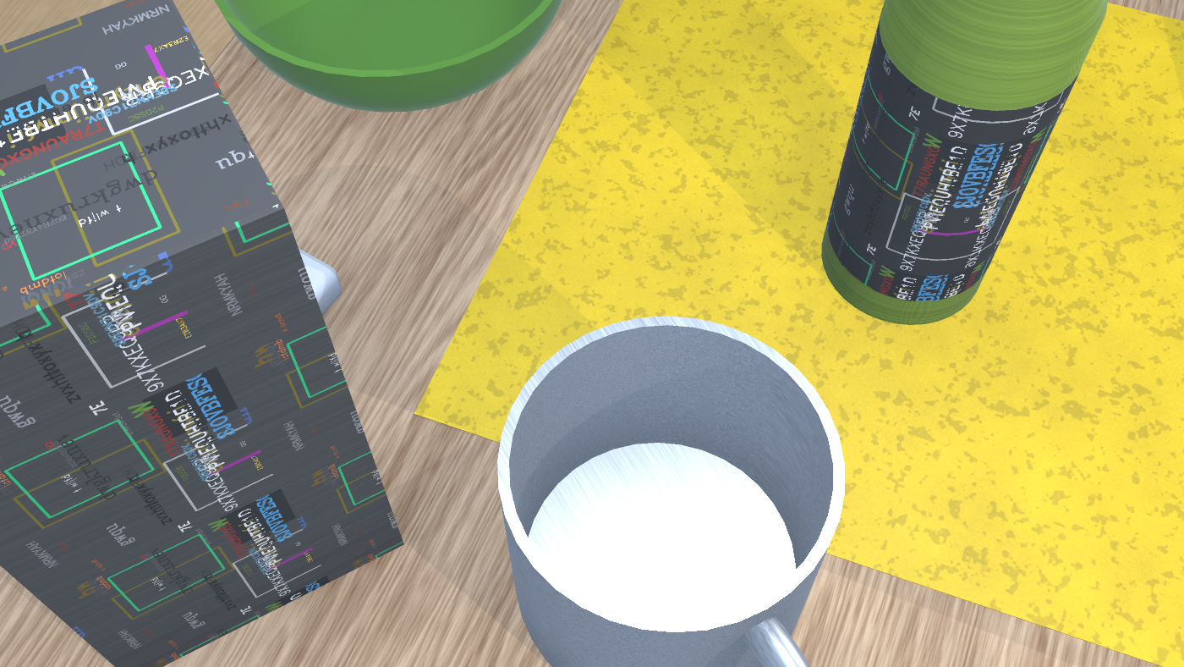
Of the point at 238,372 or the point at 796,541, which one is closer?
the point at 238,372

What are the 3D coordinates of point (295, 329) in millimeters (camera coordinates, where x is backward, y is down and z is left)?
(-272, -1, 65)

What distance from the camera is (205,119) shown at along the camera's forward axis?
25.1cm

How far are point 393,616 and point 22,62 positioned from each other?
0.193 meters

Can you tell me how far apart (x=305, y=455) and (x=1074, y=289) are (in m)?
0.275

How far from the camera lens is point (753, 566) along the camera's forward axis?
14.90 inches

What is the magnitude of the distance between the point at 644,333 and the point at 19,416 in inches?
6.36

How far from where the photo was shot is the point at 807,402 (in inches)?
12.98

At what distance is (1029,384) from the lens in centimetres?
41.6

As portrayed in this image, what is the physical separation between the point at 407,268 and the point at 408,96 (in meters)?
0.061

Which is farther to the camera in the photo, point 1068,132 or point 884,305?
point 1068,132

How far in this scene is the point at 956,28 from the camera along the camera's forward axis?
1.049 ft

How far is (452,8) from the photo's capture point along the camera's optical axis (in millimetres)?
506

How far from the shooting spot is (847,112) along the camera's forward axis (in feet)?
1.574

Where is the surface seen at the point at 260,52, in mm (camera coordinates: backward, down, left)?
(-434, -98, 116)

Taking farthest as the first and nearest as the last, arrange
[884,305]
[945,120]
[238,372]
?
[884,305]
[945,120]
[238,372]

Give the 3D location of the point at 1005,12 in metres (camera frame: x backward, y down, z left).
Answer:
(-0.313, -0.081, -0.105)

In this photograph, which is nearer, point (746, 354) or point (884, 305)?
point (746, 354)

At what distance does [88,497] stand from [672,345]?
0.514ft

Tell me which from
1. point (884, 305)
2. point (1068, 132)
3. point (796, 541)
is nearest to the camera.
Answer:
point (796, 541)

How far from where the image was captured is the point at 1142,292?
17.13 inches

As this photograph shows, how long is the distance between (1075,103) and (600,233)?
0.195 m

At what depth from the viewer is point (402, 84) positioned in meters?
0.427
